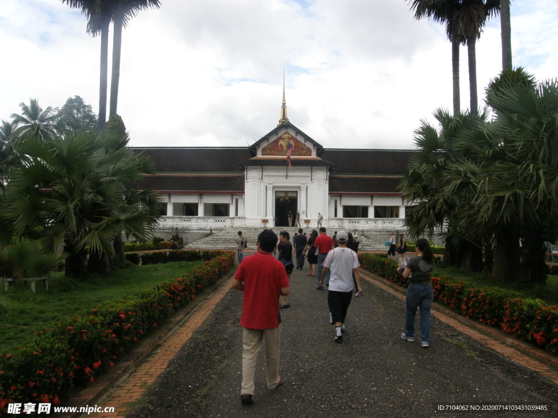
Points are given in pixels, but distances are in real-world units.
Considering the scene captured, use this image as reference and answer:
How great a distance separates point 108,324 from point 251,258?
87.7 inches

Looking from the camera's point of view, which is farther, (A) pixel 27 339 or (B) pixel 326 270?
(B) pixel 326 270

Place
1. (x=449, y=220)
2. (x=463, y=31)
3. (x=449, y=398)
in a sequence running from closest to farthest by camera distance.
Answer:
(x=449, y=398)
(x=449, y=220)
(x=463, y=31)

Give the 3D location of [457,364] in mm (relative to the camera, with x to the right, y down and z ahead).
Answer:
(2172, 1897, 5017)

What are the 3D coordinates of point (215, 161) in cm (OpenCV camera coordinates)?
(-569, -429, 3700)

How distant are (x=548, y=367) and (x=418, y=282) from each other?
1795 mm

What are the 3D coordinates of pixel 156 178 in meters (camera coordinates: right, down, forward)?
(-10.26, -2.53, 34.43)

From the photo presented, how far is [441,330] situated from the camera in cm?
674

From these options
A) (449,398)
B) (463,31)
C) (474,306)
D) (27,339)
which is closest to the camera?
(449,398)

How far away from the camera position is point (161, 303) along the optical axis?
22.4 ft

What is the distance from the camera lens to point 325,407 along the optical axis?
149 inches

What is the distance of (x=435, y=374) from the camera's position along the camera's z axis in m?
4.65

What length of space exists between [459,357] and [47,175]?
8.21 metres

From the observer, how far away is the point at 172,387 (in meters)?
4.37

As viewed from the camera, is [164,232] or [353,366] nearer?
[353,366]

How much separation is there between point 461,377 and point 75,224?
7.52 metres

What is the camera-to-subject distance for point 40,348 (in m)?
3.81

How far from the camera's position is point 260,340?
13.1 feet

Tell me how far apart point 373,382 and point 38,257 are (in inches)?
257

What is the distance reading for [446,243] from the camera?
14.1 metres

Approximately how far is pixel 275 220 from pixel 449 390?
1195 inches

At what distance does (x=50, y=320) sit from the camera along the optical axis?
611 centimetres

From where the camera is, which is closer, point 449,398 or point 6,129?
point 449,398
